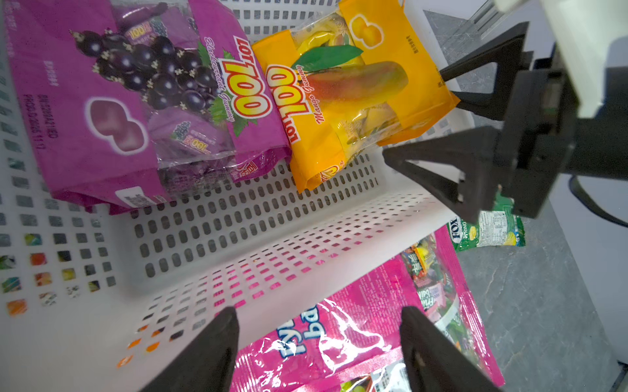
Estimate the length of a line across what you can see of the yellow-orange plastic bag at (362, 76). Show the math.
Physical size ~ 14.1 cm
Opposite edges: (282, 117), (422, 47)
Size in the image = sqrt((422 - 282)**2 + (117 - 47)**2) = 157 px
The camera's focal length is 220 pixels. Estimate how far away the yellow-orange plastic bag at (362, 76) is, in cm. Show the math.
Depth = focal length * physical size / size in the image = 220 * 14.1 / 157 = 19.8 cm
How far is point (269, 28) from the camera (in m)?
0.257
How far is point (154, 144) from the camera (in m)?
0.146
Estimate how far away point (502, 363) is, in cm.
29.5
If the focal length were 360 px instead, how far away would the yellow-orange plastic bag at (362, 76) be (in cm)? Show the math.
Depth = focal length * physical size / size in the image = 360 * 14.1 / 157 = 32.3 cm
